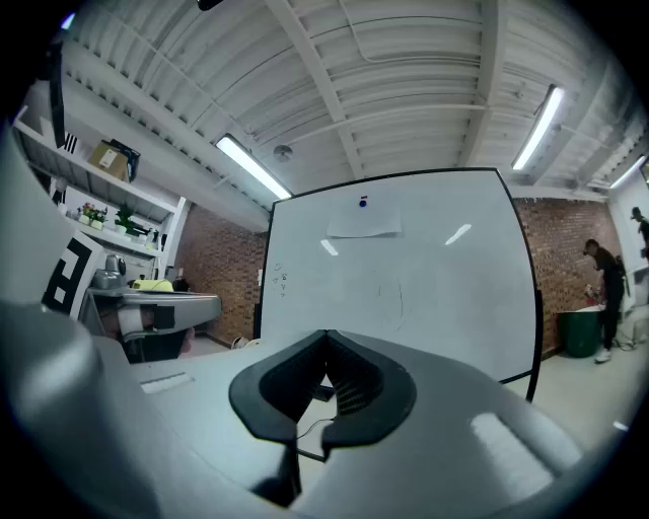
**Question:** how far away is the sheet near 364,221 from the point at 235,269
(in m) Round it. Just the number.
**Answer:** 3.2

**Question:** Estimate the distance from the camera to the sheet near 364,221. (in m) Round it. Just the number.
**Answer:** 0.6

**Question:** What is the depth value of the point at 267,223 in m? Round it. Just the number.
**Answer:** 2.9

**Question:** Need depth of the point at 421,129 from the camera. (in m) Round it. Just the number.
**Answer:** 1.2

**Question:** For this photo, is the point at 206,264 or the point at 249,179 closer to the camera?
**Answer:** point at 249,179

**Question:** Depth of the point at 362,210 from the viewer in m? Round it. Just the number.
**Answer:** 0.6

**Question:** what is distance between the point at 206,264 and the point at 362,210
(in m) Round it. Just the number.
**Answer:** 4.5

